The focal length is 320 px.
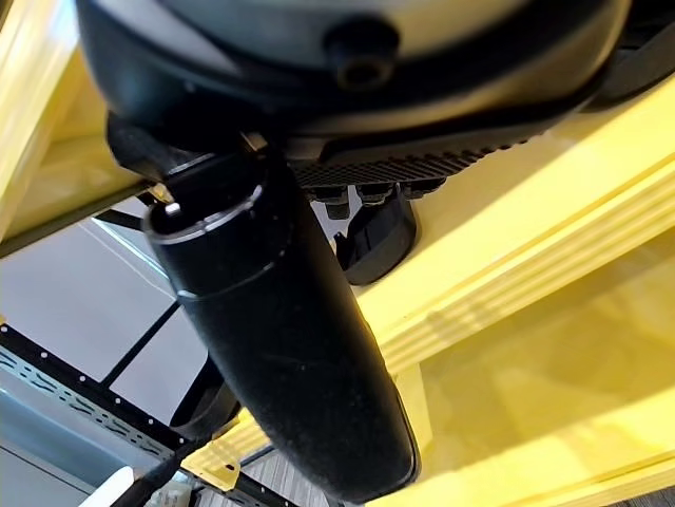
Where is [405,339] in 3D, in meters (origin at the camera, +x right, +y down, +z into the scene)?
(0.065, 0.071, 0.299)

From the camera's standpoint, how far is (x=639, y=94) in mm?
279

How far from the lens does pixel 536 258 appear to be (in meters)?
0.25

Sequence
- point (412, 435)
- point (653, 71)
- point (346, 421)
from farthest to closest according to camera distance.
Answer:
point (653, 71) → point (412, 435) → point (346, 421)

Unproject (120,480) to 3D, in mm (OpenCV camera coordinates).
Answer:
(-235, 236, 347)

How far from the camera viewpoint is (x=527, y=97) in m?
0.05

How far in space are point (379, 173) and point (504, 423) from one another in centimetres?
56.8

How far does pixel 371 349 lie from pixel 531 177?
32.2 centimetres

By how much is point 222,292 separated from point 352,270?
34.2 centimetres

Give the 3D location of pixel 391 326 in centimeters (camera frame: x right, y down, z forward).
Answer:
(5.5, 6.2, 31.2)

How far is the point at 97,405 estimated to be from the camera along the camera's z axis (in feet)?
1.41

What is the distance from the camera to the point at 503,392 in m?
0.54

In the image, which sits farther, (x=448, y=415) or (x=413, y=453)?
(x=448, y=415)

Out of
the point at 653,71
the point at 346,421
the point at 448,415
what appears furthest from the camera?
the point at 448,415

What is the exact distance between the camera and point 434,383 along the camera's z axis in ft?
2.16

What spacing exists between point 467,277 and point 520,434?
35.0 centimetres

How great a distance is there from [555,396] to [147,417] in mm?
600

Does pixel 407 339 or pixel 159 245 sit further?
pixel 407 339

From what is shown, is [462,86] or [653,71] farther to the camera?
[653,71]

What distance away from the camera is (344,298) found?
65 millimetres

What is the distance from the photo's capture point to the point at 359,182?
7.8cm

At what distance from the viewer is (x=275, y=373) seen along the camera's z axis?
6.3 cm

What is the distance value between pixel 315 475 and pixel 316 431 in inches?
0.64
